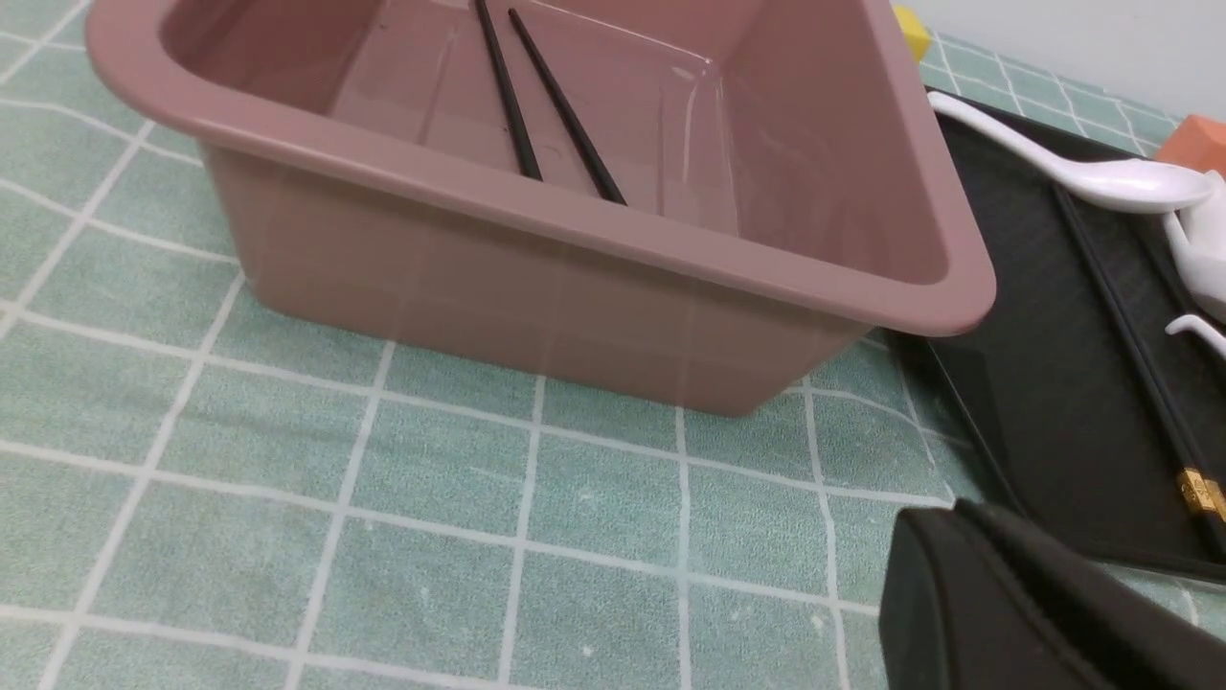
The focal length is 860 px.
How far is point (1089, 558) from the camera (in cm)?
29.4
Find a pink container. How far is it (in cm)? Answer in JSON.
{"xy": [342, 97], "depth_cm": 33.1}
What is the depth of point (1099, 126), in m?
0.56
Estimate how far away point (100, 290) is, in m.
0.24
